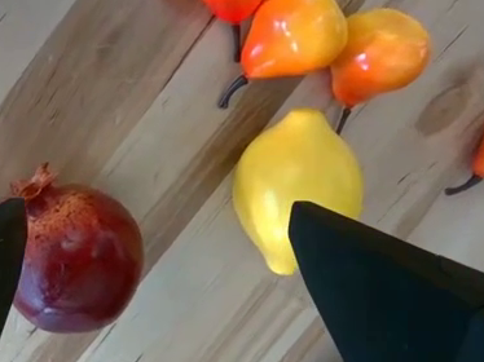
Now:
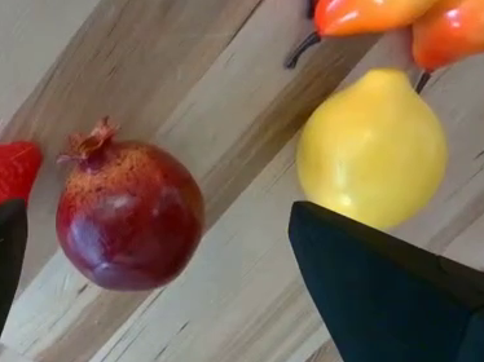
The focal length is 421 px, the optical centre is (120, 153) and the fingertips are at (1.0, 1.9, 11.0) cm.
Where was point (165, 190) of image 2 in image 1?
[102, 235]
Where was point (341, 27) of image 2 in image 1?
[263, 72]
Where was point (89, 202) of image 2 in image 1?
[29, 249]
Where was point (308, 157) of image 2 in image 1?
[243, 191]
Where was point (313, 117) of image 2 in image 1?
[246, 153]
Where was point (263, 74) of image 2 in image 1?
[199, 113]
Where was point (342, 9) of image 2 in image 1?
[263, 56]
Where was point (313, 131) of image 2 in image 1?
[246, 166]
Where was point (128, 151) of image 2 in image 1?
[66, 198]
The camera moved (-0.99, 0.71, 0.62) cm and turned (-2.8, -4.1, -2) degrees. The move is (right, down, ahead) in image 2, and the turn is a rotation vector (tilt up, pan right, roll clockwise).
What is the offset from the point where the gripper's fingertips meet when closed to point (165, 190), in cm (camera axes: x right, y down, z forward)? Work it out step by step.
Match in image 1: (102, 235)
Lens distortion: small
With the camera's turn undone = (102, 235) rotated by (2.8, 4.1, 2) degrees = (130, 214)
Shift in x = 130 - 165 = -35 px
Pixels from centre = 130 - 120 = 10 px
Depth = (focal length × move right - pixels from centre × move ahead) / shift = (421 × (-0.99) - 10 × 0.62) / (-35) = (-416.79 - 6.2) / (-35) = -422.99 / (-35) = 12.1 cm
Right of the camera = (x - centre x) × depth / focal length = (165 - 120) × 12.1 / 421 = 1.3 cm
Down from the camera = (y - centre y) × depth / focal length = (190 - 153) × 12.1 / 421 = 1.1 cm
Offset = (right, down, depth) - fingertips = (1.3, 1.1, 12.1) - (1.0, 1.9, 11.0) = (0.3, -0.8, 1.1) cm
Is that point where the fingertips would close? maybe
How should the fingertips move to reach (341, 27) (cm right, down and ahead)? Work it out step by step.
Match in image 1: (263, 72)
Lens distortion: small
With the camera's turn undone = (263, 72) rotated by (2.8, 4.1, 2) degrees = (302, 54)
Shift in x = 302 - 341 = -39 px
Pixels from centre = 302 - 120 = 182 px
Depth = (focal length × move right - pixels from centre × move ahead) / shift = (421 × (-0.99) - 182 × 0.62) / (-39) = (-416.79 - 112.84) / (-39) = -529.63 / (-39) = 13.6 cm
Right of the camera = (x - centre x) × depth / focal length = (341 - 120) × 13.6 / 421 = 7.1 cm
Down from the camera = (y - centre y) × depth / focal length = (27 - 153) × 13.6 / 421 = -4.1 cm
Offset = (right, down, depth) - fingertips = (7.1, -4.1, 13.6) - (1.0, 1.9, 11.0) = (6.1, -6.0, 2.6) cm
Is that point where the fingertips would close? no
